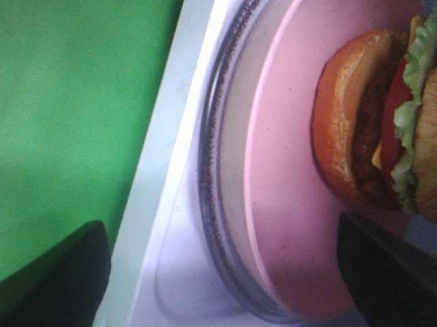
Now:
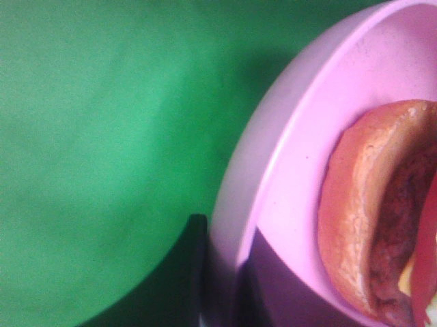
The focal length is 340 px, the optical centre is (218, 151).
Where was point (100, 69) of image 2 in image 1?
out of view
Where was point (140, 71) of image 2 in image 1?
out of view
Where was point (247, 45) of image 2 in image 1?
out of view
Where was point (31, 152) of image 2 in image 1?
out of view
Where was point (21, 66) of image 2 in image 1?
out of view
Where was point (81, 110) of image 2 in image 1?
out of view
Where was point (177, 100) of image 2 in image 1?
out of view
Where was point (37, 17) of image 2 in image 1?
out of view
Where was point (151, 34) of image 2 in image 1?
out of view
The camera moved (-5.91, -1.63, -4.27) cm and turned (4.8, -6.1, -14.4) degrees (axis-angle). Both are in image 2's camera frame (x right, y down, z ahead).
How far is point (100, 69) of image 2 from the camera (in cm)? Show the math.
Same point in image 1: out of view, so can't triangulate
Depth ≈ 16.8 cm
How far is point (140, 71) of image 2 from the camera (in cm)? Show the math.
Same point in image 1: out of view, so can't triangulate
Depth ≈ 17.9 cm
